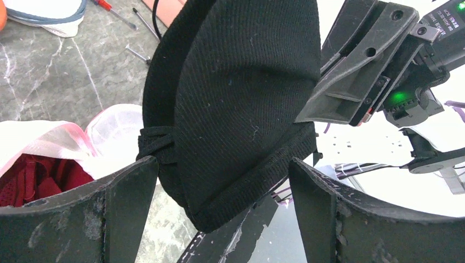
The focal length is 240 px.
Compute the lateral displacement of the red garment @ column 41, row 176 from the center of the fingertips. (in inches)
8.6 to the left
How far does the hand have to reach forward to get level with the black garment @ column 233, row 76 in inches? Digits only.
0.6
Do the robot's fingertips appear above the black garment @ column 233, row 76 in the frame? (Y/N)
N.
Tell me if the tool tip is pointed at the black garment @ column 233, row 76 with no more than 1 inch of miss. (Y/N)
N.
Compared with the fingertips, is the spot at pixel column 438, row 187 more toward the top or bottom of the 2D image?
Bottom.
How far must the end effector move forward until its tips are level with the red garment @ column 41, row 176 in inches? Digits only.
2.0
